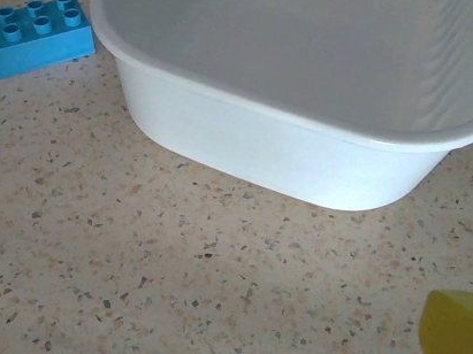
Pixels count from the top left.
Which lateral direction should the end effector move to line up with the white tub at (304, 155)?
right
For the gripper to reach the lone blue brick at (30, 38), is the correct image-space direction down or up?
up
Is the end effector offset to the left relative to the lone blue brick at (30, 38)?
no
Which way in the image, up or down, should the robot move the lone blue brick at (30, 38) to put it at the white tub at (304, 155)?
down
